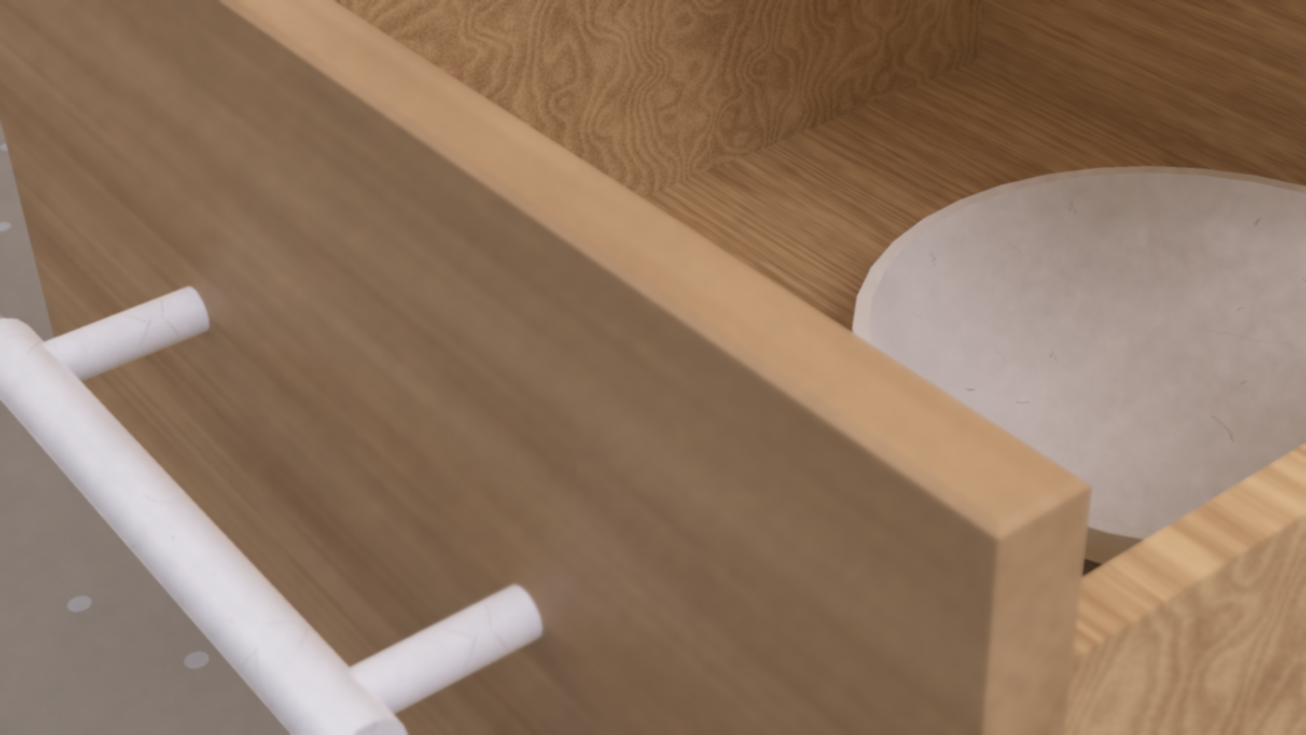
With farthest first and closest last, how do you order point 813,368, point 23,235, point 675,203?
point 23,235
point 675,203
point 813,368

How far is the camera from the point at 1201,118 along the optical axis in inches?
19.36

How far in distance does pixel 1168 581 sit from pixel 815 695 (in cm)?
3.9

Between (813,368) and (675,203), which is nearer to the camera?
(813,368)

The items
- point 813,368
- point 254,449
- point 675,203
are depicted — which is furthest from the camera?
point 675,203

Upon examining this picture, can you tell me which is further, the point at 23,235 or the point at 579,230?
the point at 23,235

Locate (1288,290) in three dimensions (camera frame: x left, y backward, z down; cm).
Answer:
(-13.3, -42.7, -1.6)

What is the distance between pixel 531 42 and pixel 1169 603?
271 millimetres

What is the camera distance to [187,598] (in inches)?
10.83

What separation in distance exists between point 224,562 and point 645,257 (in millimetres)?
89

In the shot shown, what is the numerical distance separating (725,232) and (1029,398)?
0.096m

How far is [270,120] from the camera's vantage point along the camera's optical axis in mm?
281

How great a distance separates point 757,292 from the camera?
0.213 metres

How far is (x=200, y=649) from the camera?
59.0cm

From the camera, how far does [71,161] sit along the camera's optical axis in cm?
36.4

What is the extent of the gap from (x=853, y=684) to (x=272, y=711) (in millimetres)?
87

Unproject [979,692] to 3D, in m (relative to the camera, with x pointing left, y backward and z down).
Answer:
(-0.031, -0.192, 0.031)

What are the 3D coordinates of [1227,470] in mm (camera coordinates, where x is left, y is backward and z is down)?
(-111, -392, 20)

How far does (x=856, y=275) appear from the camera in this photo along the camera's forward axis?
46.1 centimetres

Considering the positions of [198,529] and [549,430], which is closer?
[549,430]

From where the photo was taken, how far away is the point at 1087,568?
0.376m

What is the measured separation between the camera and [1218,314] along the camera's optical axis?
0.430 meters
